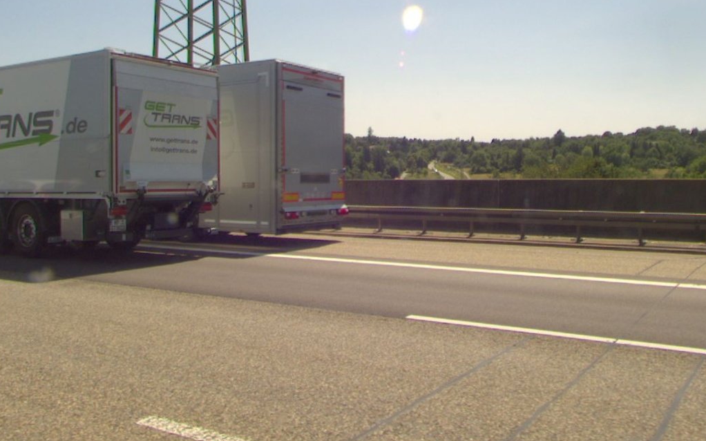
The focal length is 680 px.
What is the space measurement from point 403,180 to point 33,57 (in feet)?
31.7

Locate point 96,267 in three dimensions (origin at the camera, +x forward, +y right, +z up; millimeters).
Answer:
(11949, -4402, -773)

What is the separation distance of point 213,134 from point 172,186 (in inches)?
55.8

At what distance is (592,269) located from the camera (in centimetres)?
1128

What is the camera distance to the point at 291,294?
29.0 ft

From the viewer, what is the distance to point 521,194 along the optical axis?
16803 mm

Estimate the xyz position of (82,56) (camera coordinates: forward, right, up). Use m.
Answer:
(12.19, -4.83, 2.83)

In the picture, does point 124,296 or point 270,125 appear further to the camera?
point 270,125

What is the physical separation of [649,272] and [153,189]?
868cm

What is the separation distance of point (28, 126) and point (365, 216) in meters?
8.31

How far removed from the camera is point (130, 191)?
472 inches

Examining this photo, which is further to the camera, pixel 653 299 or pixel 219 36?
pixel 219 36

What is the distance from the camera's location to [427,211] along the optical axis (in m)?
16.9

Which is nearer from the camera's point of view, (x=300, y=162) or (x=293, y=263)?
(x=293, y=263)

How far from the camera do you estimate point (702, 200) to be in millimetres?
14490

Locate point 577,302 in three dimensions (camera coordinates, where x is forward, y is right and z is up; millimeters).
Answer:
(8275, 2749, -962)

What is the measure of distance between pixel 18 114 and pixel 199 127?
11.5 feet

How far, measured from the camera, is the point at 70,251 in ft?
48.1

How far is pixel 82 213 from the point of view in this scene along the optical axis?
1252 cm

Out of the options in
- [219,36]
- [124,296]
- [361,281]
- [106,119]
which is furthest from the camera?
[219,36]

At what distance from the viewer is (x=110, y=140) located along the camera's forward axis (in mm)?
11851

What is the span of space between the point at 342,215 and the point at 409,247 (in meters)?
1.80

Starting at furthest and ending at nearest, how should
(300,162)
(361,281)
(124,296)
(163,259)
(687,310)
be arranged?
(300,162), (163,259), (361,281), (124,296), (687,310)
